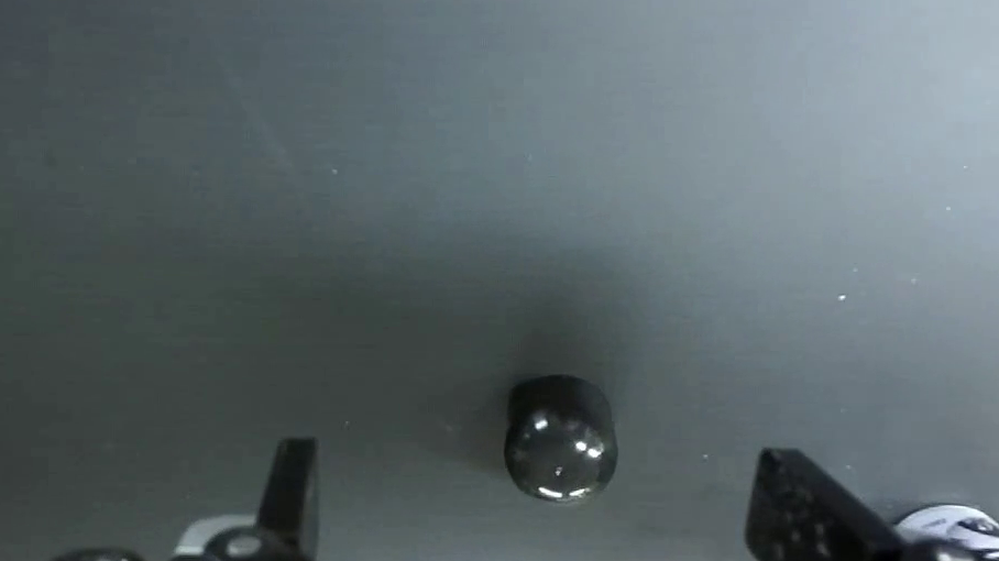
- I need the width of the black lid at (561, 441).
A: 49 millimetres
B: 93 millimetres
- A
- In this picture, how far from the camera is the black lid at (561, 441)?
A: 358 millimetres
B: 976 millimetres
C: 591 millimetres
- A
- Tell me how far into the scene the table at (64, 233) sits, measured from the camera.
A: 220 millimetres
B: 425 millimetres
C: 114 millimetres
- B
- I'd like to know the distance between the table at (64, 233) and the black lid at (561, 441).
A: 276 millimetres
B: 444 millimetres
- A
